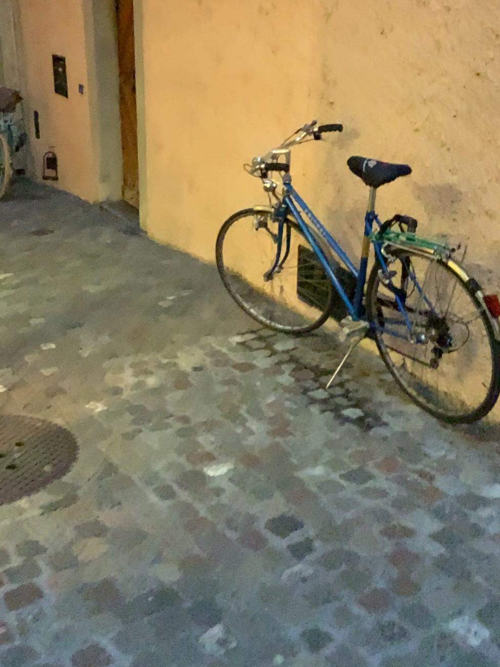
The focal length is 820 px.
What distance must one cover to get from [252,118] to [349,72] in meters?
0.94

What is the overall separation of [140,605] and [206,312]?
2.39m

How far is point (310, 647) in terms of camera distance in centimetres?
194

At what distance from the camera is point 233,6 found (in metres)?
4.30

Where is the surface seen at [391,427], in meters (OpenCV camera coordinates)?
(0.52, 0.34, 3.06)

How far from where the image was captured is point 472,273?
3002 millimetres

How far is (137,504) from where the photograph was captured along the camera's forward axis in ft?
8.33

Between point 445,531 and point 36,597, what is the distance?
1.14 meters

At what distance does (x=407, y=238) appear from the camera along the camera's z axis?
9.48ft

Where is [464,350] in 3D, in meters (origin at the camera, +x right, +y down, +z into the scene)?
(0.79, 0.06, 3.05)

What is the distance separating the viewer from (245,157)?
14.6 feet

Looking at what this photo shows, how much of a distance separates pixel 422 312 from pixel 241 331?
1160mm

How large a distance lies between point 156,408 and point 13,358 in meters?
0.89

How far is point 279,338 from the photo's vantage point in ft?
12.9

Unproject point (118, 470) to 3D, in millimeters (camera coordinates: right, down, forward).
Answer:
(-439, 452, 2757)

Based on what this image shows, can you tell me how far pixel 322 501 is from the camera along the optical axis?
2564 millimetres

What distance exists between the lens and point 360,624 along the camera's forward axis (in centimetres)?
202

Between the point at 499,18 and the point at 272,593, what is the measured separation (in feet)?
6.27
